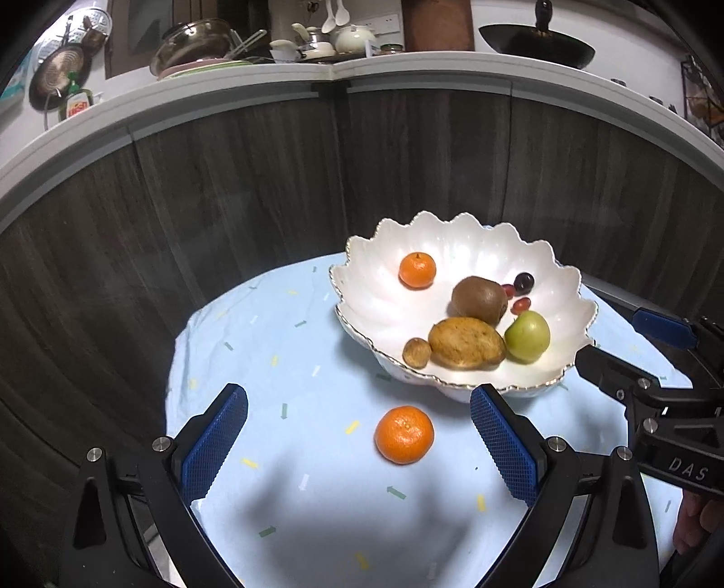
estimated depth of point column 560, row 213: 39.0 cm.
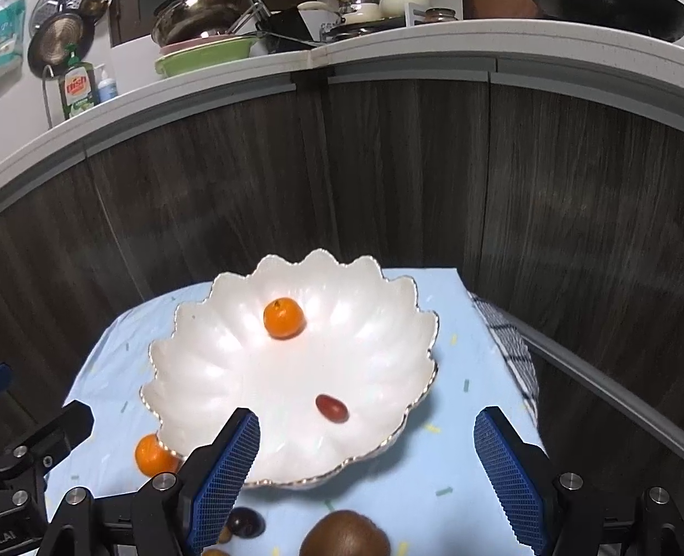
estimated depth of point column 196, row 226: 58.3 cm.
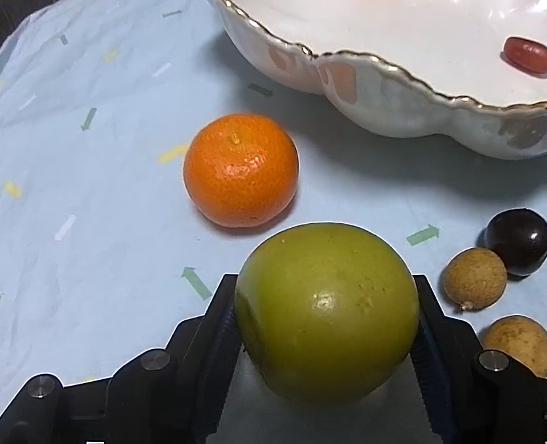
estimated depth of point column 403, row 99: 11.4 cm.
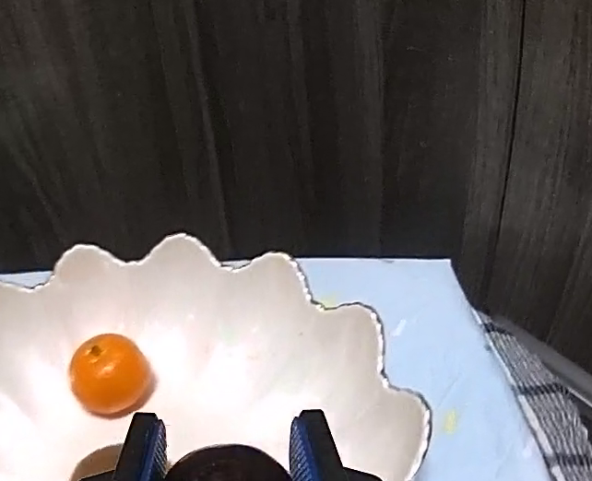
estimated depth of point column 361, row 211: 50.5 cm.
